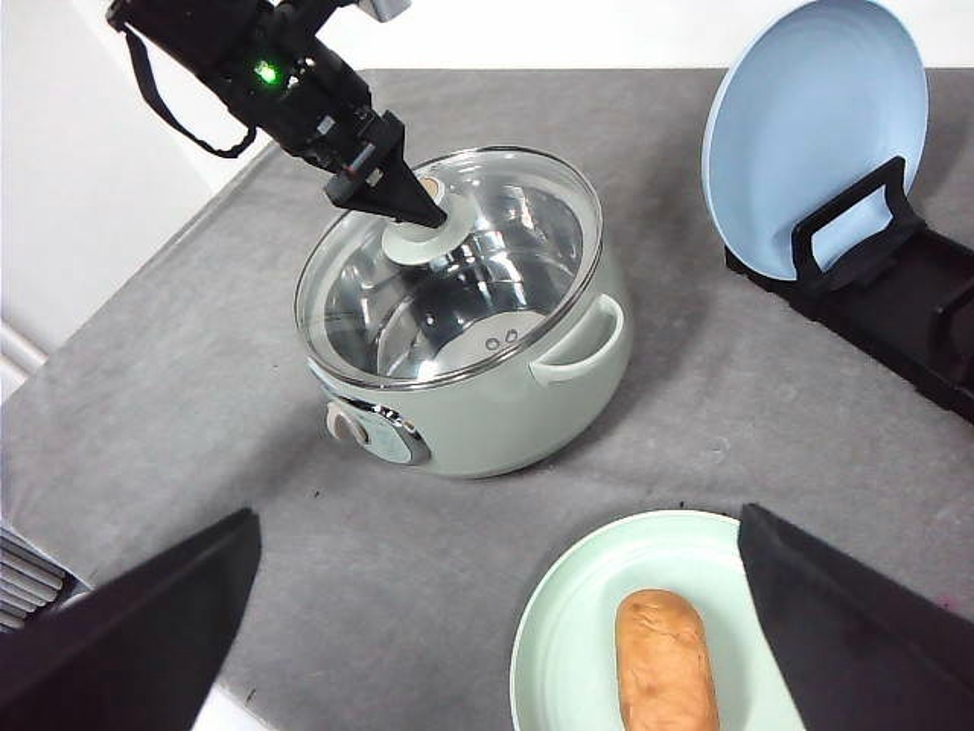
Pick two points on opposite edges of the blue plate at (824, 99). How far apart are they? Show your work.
Real size ≈ 19.4 cm
Edges: (710, 209), (915, 47)
Size in the image = √((915 − 710)² + (209 − 47)²) = 261 px
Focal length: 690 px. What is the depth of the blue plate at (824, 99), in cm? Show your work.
Depth = focal length × real size ÷ size in the image = 690 × 19.4 ÷ 261 = 51.3 cm
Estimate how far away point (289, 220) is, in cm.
87.0
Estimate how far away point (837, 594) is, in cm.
8.3
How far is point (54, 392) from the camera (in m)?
0.787
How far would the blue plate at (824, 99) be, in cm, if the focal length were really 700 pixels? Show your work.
Depth = focal length × real size ÷ size in the image = 700 × 19.4 ÷ 261 = 52.0 cm
